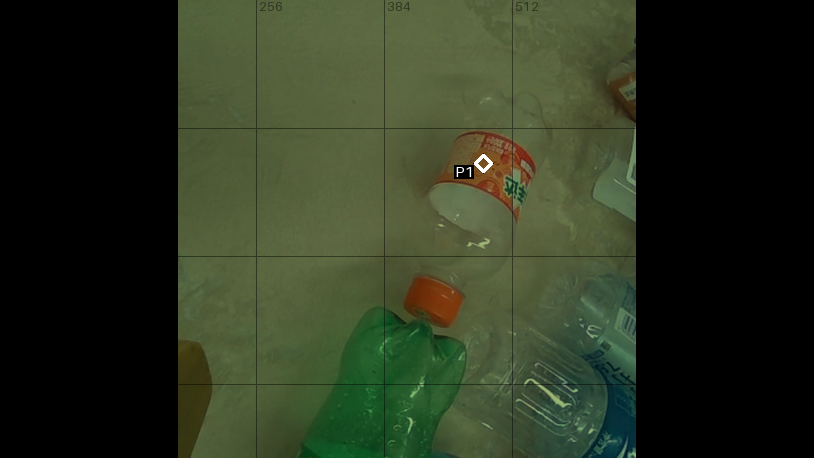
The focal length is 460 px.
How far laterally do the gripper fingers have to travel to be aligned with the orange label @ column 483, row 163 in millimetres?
33 millimetres right

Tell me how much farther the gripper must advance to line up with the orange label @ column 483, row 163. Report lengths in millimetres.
180 millimetres

